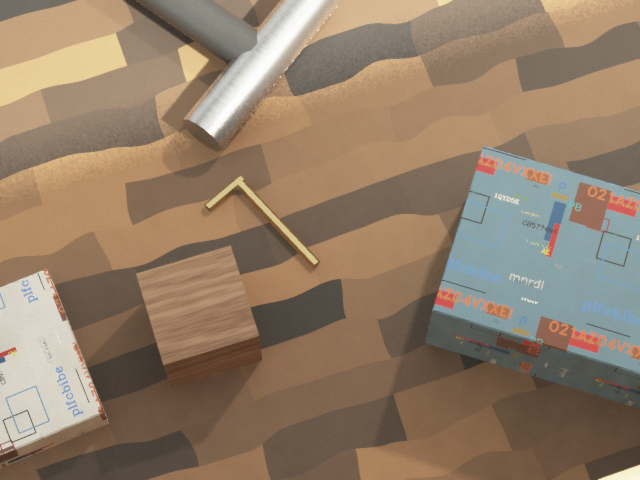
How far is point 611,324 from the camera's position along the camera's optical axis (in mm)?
863

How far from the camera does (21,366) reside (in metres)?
0.893

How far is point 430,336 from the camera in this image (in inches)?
35.80

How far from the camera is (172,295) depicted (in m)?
0.881

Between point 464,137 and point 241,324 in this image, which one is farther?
point 464,137

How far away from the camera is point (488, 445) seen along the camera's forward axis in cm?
90.8

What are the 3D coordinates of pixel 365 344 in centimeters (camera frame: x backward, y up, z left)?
(-92.5, -5.6, -2.4)

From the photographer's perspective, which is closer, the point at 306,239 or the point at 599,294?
the point at 599,294

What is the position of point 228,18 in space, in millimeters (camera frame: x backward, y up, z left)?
(-957, 122, 50)

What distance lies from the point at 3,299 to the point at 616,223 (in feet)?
1.042

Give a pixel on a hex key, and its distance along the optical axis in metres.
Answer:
(266,213), 0.942 metres

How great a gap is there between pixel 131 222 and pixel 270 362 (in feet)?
0.358

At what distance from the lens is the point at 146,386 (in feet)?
3.010

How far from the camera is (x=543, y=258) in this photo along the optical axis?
2.865ft

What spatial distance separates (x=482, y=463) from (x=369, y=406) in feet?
0.216

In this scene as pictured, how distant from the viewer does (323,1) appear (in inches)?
37.83

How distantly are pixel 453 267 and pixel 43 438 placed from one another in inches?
8.86
